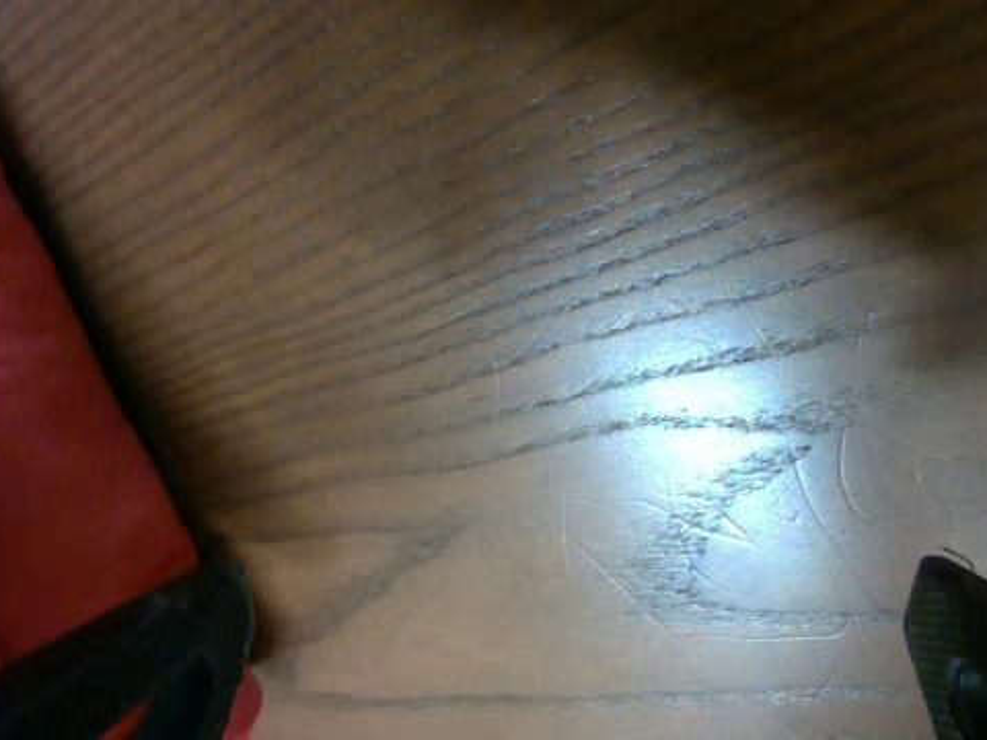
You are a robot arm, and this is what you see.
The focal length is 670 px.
Would you say the red fabric at (54, 531) is left or right of the gripper?

left

Would the red fabric at (54, 531) remain out ahead of the end effector after it moves 79 millimeters forward? True or false?

false

